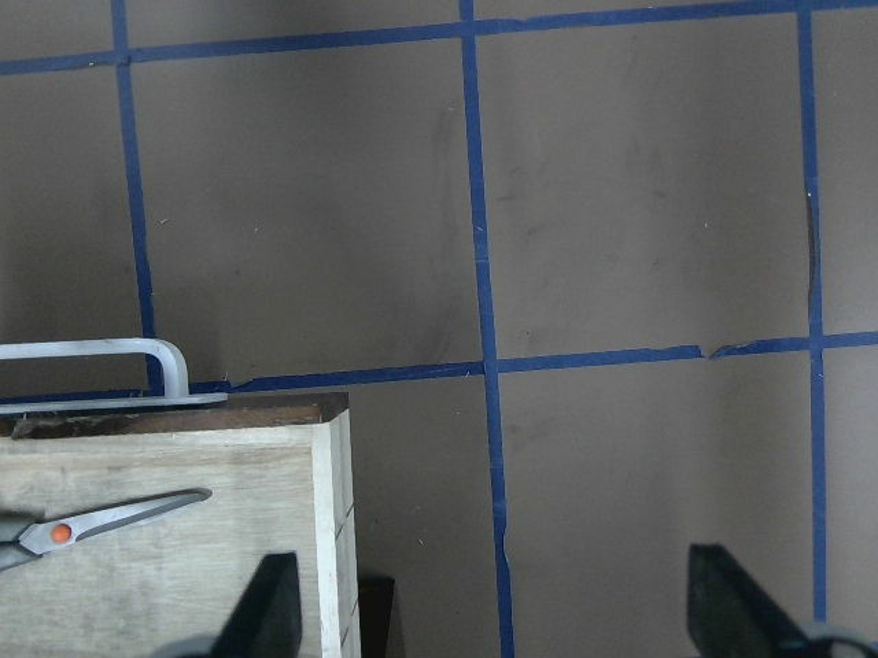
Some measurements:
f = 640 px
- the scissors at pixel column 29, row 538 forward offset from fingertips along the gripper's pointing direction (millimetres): 176
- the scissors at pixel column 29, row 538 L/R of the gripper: left
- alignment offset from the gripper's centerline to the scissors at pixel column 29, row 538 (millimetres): 239 to the left, 74 down
